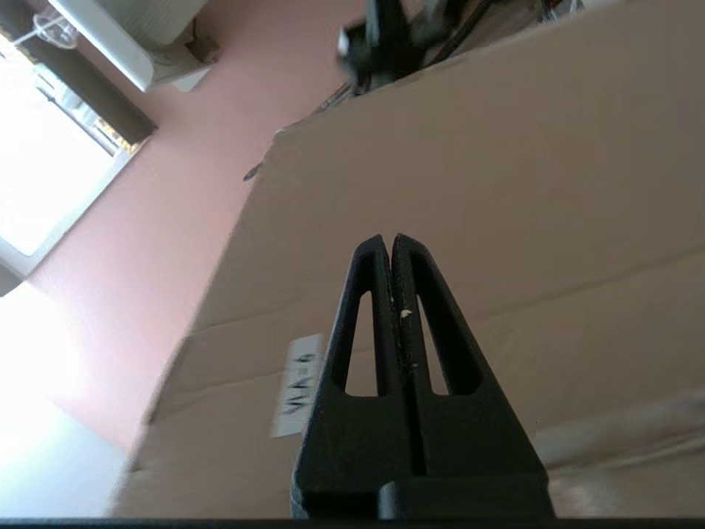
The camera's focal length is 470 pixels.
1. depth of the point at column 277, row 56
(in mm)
1468 mm
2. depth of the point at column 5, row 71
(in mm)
1518 mm
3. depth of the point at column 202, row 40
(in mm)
1439 mm
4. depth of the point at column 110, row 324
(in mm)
2019 mm
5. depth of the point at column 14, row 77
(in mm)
1529 mm
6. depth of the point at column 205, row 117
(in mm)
1574 mm
